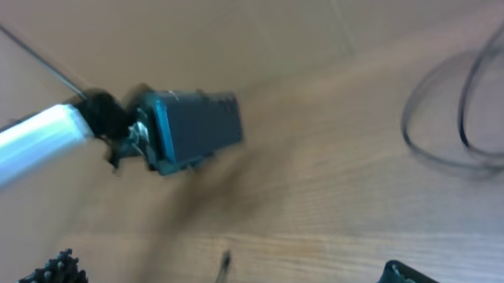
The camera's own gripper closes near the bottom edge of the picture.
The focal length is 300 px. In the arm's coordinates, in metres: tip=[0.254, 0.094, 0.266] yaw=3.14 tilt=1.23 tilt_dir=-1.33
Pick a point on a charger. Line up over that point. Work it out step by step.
Charger: at (461, 120)
Going straight down, the gripper lands: below the picture
Error right in the picture ≈ 0.147 m
Error up in the picture ≈ 0.253 m
Picture right, in the arm's axes = (cos(yaw), sin(yaw)) = (cos(3.14), sin(3.14)) = (-1.000, 0.002)
Picture up, in the arm's axes = (-sin(yaw), cos(yaw)) = (-0.002, -1.000)
Move = error right × picture right + error up × picture up = 0.147 × (-1.000, 0.002) + 0.253 × (-0.002, -1.000) = (-0.148, -0.253) m
New position = tip + move = (0.254, 0.094) + (-0.148, -0.253) = (0.106, -0.159) m
Distance to move = √((-0.148)² + (-0.253)²) = 0.293 m
Lined up to begin with (within 0.02 m)? 0.293 ≥ 0.02, so no
